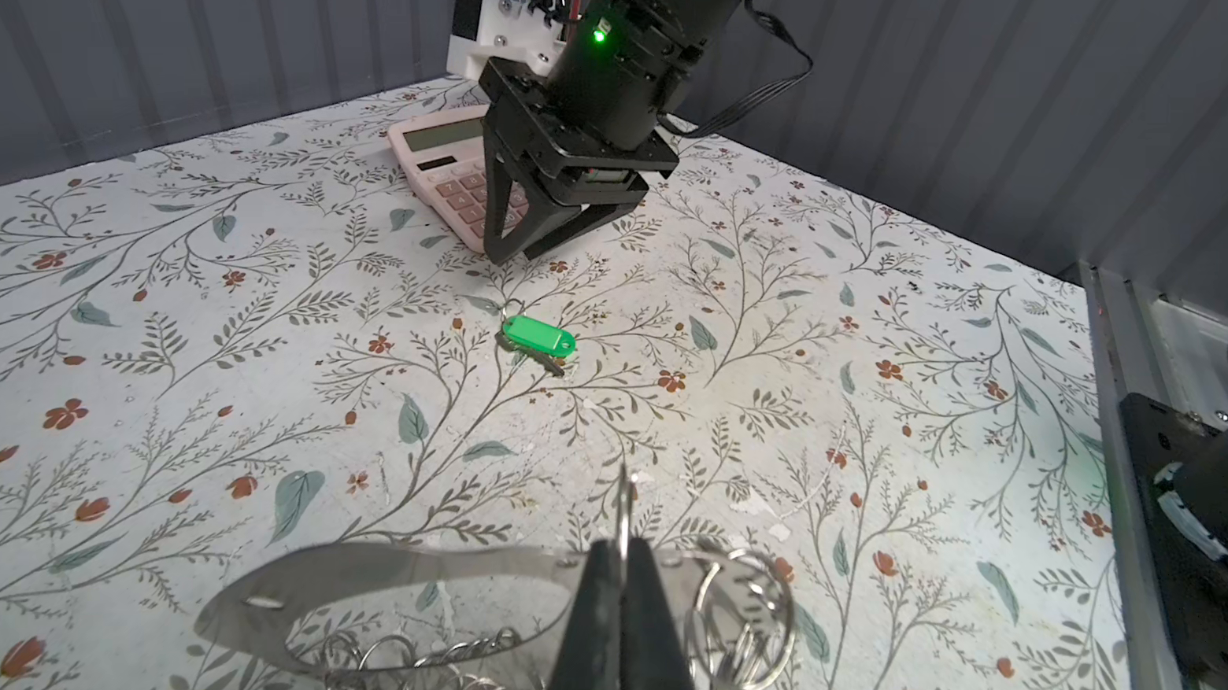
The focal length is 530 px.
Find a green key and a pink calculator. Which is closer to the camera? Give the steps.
Green key: pixel (534, 334), depth ~ 33.6 cm
Pink calculator: pixel (435, 141), depth ~ 45.9 cm
Compare the depths: 33.6 < 45.9
Closer to the camera: green key
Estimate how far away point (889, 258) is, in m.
0.492
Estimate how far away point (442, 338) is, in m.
0.334
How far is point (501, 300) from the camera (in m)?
0.370
